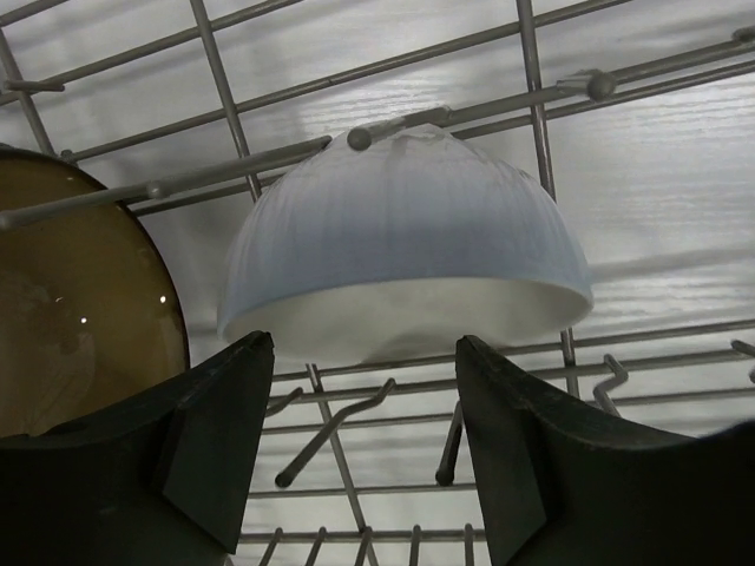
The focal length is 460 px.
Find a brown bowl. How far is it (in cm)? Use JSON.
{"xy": [71, 307], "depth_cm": 17.5}
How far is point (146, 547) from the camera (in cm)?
7.4
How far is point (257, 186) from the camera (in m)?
0.183
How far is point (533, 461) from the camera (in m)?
0.074
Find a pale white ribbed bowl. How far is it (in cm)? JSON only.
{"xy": [401, 236], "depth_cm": 10.1}
